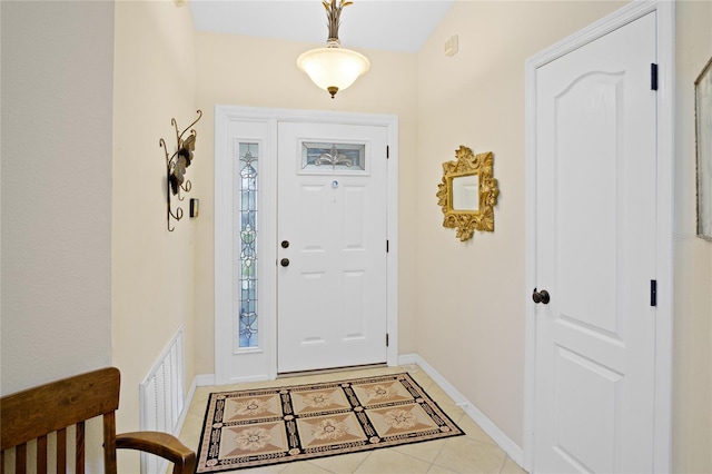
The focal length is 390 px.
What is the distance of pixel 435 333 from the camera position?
3.19m

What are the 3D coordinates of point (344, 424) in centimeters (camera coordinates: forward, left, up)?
(250, 7, -119)

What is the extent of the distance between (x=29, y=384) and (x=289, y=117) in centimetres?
255

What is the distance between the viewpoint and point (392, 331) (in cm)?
347

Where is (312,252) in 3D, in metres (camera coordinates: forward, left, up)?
(3.29, 0.37, -0.13)

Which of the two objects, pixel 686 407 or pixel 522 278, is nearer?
pixel 686 407

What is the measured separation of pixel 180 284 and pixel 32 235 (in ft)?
4.92

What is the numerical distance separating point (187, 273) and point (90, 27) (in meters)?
1.82

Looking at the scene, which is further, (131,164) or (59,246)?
(131,164)

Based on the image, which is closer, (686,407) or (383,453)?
(686,407)

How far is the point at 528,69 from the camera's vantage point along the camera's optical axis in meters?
2.04

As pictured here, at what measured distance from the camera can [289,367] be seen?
3.27 m

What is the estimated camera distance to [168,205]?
6.95 ft

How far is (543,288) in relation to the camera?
1.97m

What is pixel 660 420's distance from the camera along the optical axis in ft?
4.56

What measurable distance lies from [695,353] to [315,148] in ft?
8.94

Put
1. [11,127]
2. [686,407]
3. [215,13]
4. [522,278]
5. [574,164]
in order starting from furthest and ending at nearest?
1. [215,13]
2. [522,278]
3. [574,164]
4. [686,407]
5. [11,127]

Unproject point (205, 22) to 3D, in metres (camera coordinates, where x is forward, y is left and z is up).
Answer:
(2.96, 1.13, 1.61)

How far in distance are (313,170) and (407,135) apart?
2.98 feet

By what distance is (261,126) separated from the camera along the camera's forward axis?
316cm

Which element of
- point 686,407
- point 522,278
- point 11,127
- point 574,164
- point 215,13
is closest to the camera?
point 11,127

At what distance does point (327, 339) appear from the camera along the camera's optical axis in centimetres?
335

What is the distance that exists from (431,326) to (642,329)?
1915 millimetres
